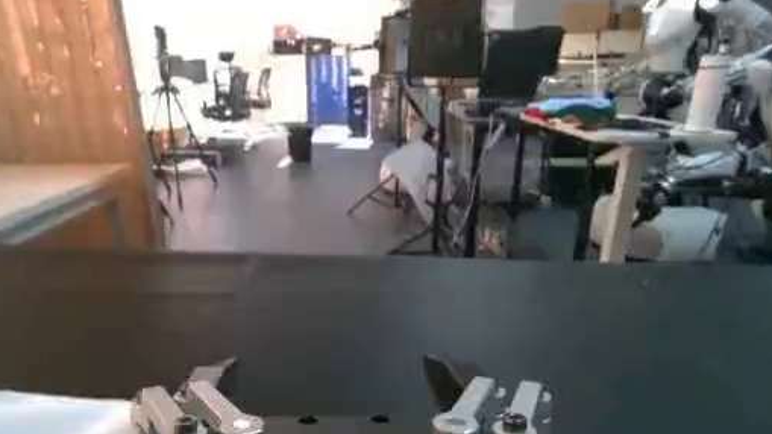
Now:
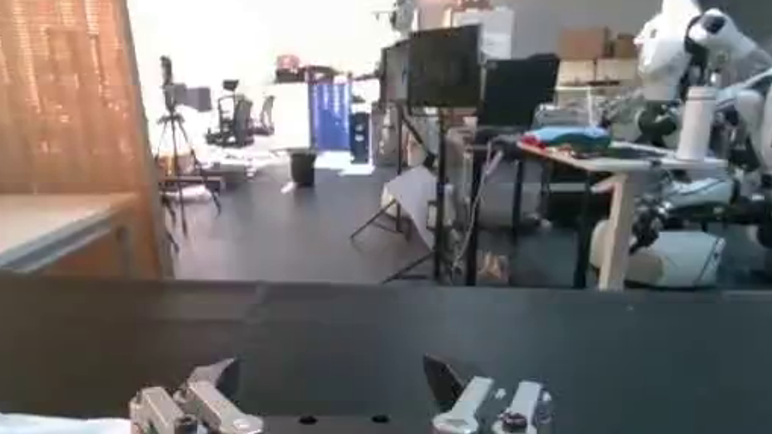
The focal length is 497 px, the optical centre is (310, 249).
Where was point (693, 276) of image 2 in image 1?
[695, 252]
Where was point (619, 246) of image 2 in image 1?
[622, 221]
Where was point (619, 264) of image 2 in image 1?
[621, 239]
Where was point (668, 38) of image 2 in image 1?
[677, 7]
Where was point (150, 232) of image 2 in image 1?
[144, 205]
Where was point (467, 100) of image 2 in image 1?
[469, 72]
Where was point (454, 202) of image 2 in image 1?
[453, 177]
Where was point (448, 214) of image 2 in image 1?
[447, 189]
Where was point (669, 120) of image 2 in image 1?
[676, 92]
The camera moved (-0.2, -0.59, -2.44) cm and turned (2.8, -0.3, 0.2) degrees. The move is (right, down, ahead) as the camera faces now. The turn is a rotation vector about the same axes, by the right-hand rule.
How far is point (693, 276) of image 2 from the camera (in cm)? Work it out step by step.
Same point in image 1: (695, 252)
Lens distortion: small
Corrected for the turn = (695, 252) rotated by (-2.8, 0.3, -0.2) degrees = (700, 275)
Disparity in x = 700 - 693 = 7 px, too small to triangulate
Depth ≈ 238.7 cm
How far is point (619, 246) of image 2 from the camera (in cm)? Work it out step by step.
Same point in image 1: (622, 221)
Lens distortion: small
Corrected for the turn = (622, 221) rotated by (-2.8, 0.3, -0.2) degrees = (625, 244)
Disparity in x = 625 - 619 = 6 px, too small to triangulate
Depth ≈ 155.6 cm
